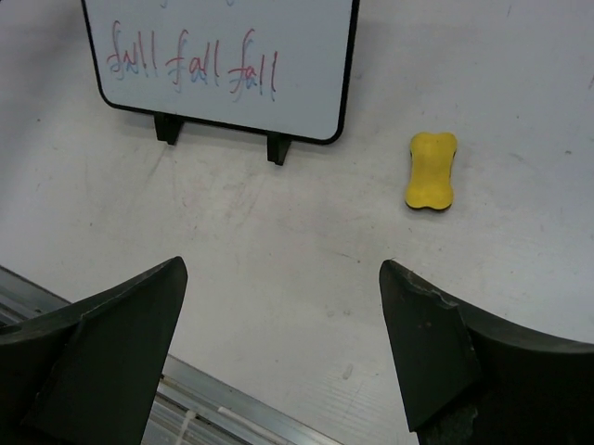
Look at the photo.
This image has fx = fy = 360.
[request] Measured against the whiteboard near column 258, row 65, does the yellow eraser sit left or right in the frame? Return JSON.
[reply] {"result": "right"}
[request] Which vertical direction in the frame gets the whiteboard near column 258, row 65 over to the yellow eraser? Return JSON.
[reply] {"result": "down"}
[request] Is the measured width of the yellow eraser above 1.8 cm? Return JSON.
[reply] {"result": true}
